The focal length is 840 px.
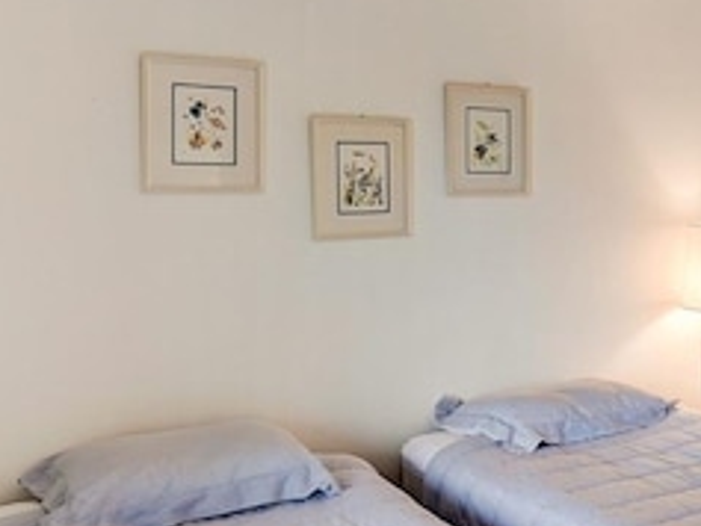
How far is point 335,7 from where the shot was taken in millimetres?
2682

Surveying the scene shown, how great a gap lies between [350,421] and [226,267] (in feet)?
2.07

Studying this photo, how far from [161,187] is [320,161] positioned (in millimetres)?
467

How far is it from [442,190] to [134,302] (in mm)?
1020

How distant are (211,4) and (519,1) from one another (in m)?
1.10

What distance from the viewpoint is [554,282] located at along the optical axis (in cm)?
308

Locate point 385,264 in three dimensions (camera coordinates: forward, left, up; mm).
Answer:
(2800, -135, -1)

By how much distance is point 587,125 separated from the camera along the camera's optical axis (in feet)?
10.2

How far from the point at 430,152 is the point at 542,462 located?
108 centimetres

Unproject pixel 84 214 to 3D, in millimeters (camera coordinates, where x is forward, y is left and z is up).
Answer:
(2454, 674, 139)

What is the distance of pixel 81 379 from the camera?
8.13ft

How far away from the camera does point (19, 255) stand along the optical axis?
94.7 inches

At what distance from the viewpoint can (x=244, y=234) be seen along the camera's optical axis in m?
2.61

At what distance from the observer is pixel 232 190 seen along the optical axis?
258cm

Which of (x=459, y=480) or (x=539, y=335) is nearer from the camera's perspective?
(x=459, y=480)

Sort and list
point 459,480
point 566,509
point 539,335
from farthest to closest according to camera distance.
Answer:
point 539,335 → point 459,480 → point 566,509

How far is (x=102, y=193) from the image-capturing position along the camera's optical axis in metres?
2.47

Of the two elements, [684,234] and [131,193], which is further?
[684,234]

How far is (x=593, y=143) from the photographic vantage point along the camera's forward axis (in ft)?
10.2

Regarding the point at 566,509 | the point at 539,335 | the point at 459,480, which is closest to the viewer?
the point at 566,509

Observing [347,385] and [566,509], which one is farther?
[347,385]

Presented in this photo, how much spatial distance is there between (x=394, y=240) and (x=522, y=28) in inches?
36.5

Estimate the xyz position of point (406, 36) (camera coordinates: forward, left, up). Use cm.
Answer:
(278, -20, 76)
